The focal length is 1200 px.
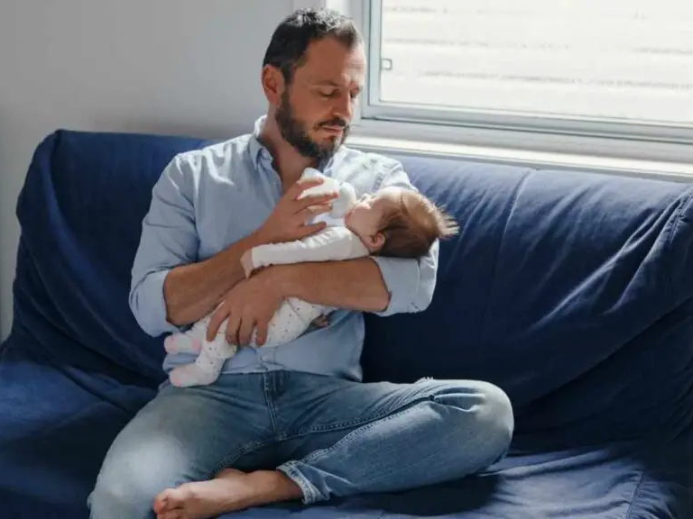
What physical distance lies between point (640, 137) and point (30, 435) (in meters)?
1.45

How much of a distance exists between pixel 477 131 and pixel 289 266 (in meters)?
0.84

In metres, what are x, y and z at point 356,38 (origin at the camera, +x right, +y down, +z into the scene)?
(0.02, -0.40, 2.18)

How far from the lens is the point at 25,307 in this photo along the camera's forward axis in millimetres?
2660

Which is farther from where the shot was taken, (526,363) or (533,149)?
(533,149)

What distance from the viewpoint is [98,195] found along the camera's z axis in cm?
263

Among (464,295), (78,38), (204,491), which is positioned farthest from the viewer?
(78,38)

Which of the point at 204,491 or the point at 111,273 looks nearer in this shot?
the point at 204,491

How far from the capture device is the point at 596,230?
226cm

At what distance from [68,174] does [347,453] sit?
1034 mm

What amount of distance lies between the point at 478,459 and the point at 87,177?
112cm

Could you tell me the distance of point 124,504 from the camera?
6.28 ft

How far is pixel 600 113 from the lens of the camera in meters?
2.74

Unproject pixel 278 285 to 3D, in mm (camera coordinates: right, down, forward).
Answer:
(-120, 45, 2115)

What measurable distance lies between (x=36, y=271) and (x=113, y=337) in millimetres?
255

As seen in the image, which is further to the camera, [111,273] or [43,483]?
[111,273]

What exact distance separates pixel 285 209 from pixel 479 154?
0.71 meters

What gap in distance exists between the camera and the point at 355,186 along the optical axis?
2242 millimetres

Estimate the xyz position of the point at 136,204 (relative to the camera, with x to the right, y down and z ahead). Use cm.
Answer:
(-45, -12, 259)

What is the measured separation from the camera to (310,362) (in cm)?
222

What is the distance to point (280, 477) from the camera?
2011 millimetres

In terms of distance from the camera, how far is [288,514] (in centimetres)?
195

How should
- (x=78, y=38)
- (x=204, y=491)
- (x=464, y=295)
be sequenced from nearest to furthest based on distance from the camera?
(x=204, y=491) < (x=464, y=295) < (x=78, y=38)
